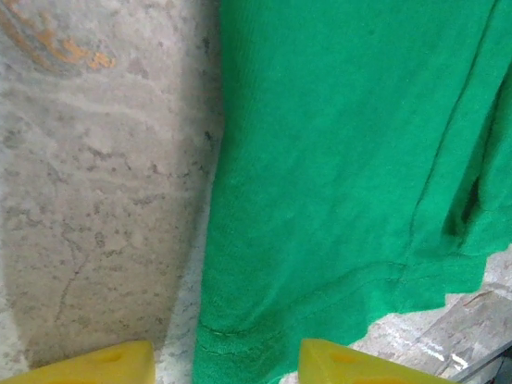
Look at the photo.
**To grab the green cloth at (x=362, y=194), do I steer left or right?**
right

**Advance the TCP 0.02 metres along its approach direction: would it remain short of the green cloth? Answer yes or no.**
yes

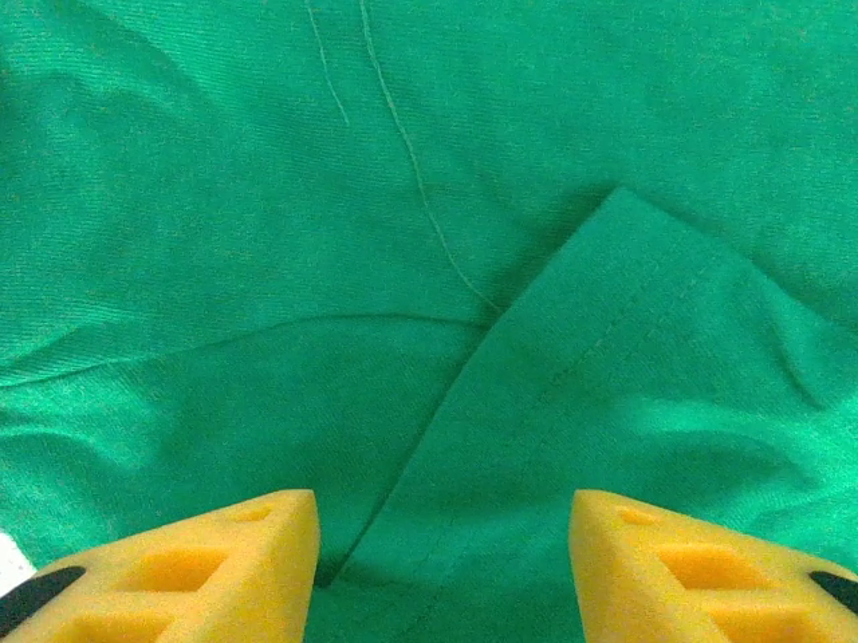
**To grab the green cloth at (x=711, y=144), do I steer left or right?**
right

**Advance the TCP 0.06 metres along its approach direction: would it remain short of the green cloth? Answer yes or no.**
no

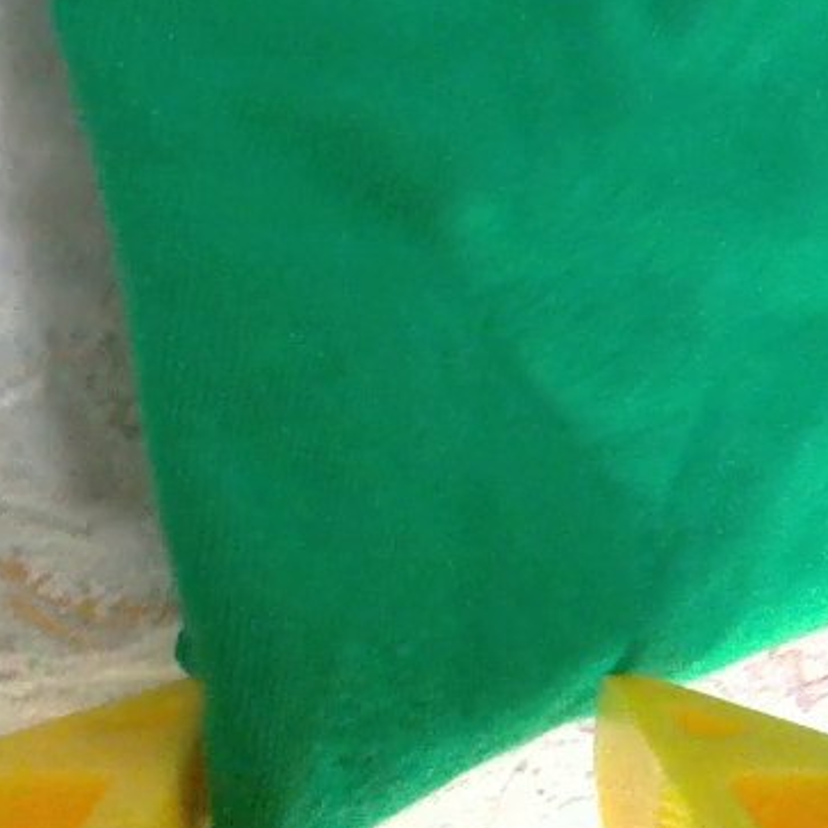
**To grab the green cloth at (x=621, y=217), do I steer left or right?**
right

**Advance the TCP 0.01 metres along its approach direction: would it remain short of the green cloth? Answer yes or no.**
yes

